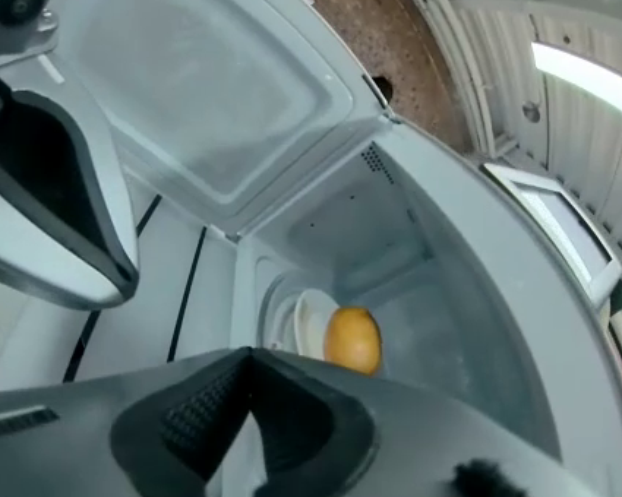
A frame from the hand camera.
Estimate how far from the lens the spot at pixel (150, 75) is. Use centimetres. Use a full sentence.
The distance between the lens and the spot at pixel (150, 75) is 13.6 cm.

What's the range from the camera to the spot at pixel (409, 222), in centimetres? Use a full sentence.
The range from the camera to the spot at pixel (409, 222) is 31.3 cm.

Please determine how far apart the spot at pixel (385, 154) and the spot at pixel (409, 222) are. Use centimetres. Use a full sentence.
The spot at pixel (385, 154) and the spot at pixel (409, 222) are 14.1 cm apart.

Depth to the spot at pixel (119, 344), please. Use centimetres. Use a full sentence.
The camera is separated from the spot at pixel (119, 344) by 12.6 cm.

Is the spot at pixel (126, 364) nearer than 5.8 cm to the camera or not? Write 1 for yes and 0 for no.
0

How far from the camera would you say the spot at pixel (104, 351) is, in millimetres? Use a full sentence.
The distance from the camera to the spot at pixel (104, 351) is 113 mm.

